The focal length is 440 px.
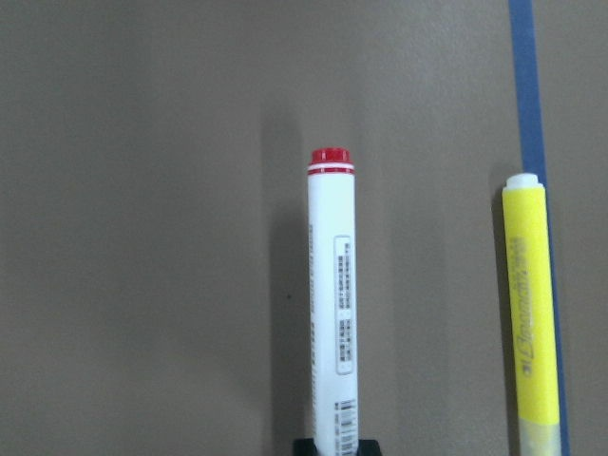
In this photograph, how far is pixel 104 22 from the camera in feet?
0.607

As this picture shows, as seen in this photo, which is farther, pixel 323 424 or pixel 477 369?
pixel 477 369

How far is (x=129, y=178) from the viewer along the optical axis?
0.604 feet

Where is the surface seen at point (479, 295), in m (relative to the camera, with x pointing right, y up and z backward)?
(0.073, -0.027, -0.183)

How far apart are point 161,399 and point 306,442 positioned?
0.236ft

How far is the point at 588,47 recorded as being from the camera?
0.608 ft

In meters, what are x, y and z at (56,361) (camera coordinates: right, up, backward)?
(-0.103, -0.055, -0.183)

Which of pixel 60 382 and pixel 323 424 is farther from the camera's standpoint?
pixel 60 382

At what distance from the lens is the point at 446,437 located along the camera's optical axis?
182 millimetres

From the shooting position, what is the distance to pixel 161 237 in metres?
0.184

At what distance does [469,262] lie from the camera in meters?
0.184

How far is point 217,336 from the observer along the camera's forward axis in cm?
18.4

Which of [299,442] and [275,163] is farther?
[275,163]

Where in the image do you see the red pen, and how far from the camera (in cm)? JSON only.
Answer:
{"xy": [332, 304], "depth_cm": 13.2}

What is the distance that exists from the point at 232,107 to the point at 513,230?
12.4 cm

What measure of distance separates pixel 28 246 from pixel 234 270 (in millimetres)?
86

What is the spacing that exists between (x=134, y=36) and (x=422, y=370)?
184mm

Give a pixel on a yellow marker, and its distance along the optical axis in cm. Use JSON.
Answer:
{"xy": [532, 314], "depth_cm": 16.9}

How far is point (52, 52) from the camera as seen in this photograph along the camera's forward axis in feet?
0.605
